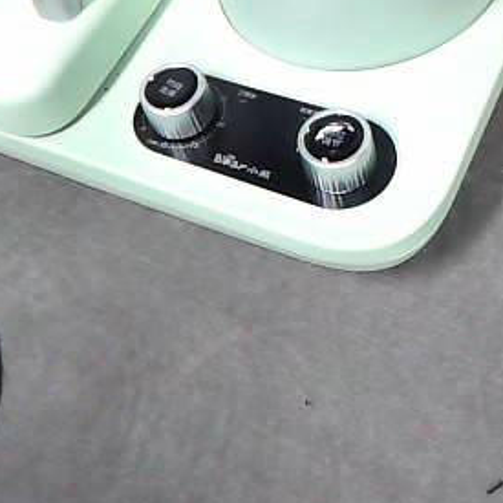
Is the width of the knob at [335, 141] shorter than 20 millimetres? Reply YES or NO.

NO

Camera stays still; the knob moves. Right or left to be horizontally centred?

left

